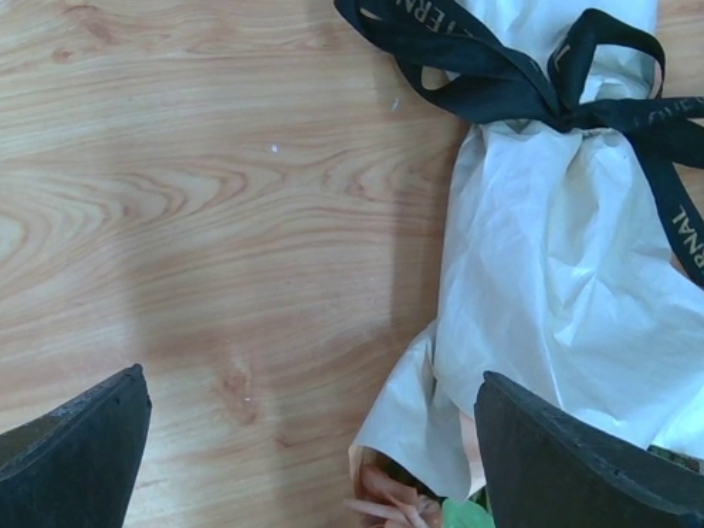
| the black ribbon near (392, 4) left or right of hand | right |
| TCP to the black ribbon near (392, 4) along tool axis | 19.1 cm |
